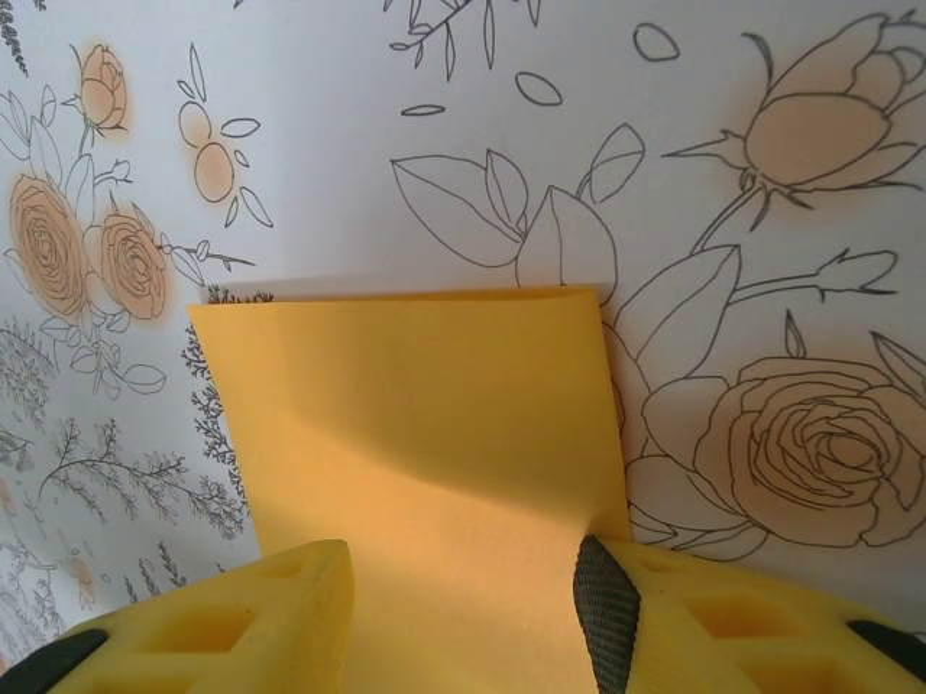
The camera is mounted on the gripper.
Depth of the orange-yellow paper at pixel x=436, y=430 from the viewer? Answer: 10.1 cm.
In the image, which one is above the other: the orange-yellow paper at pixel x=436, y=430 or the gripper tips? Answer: The orange-yellow paper at pixel x=436, y=430.
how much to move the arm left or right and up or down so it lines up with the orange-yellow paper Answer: Left: 0.7 cm, up: 1.5 cm.
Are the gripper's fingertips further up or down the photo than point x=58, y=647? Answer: Up.
